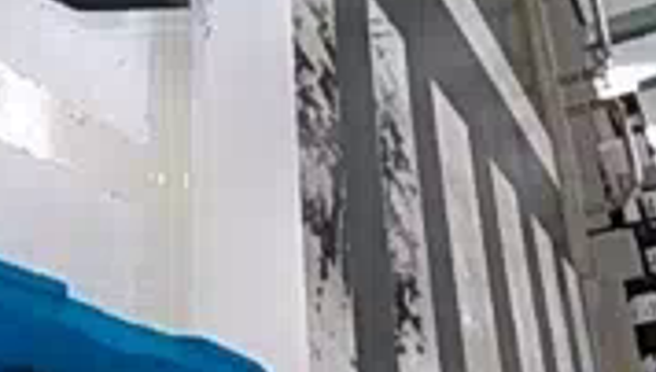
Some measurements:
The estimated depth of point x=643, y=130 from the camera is 747 cm.
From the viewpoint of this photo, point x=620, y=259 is 725 cm away.
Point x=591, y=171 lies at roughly 730 cm from the camera.
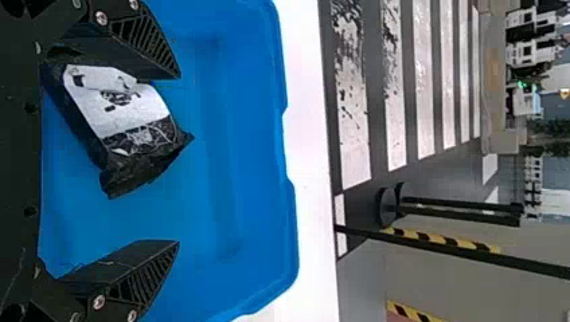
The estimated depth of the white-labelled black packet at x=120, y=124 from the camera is 22 cm.
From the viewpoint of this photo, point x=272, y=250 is 34 cm away.
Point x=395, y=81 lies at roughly 259 cm from the camera.
